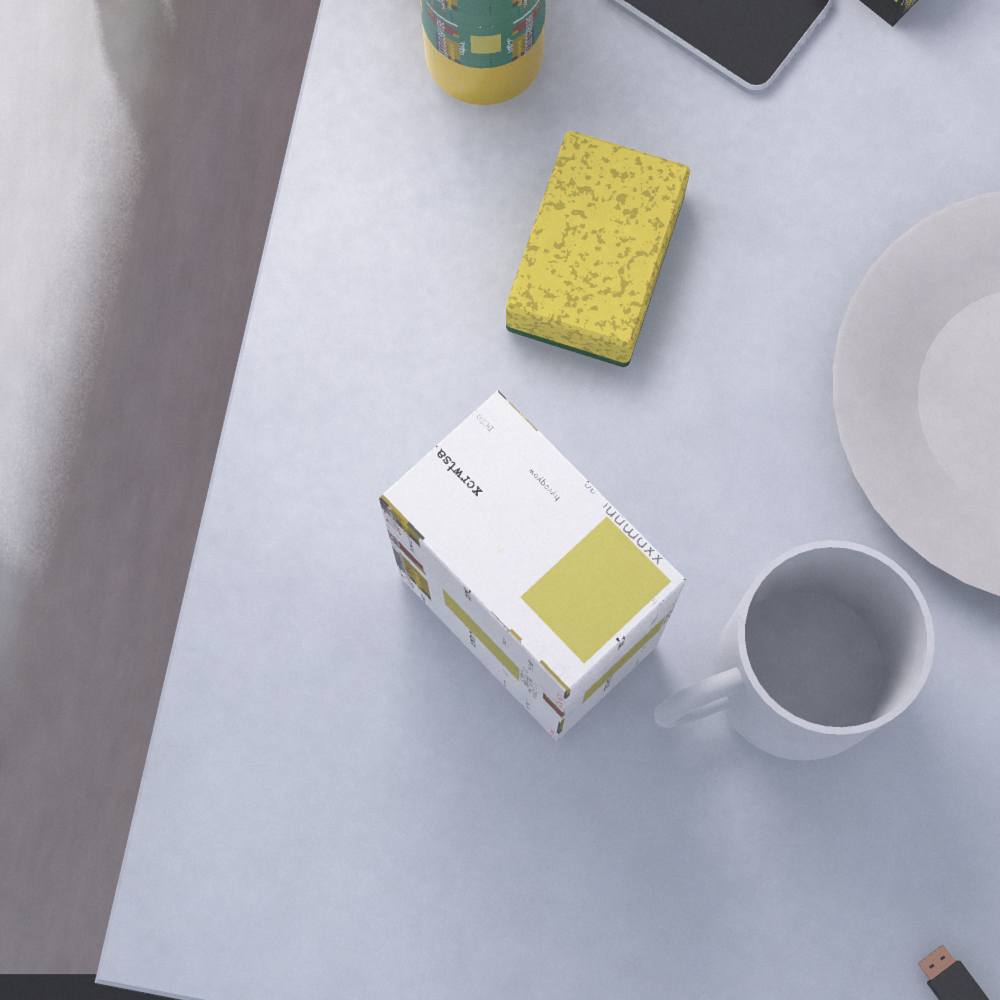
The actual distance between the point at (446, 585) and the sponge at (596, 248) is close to 0.208 m.
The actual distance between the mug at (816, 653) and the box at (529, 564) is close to 0.202 m.
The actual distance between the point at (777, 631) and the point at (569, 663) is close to 0.186 m.
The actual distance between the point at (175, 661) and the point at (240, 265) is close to 0.436 m.
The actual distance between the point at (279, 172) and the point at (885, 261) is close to 0.553 m.
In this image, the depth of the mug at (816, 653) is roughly 0.882 m.
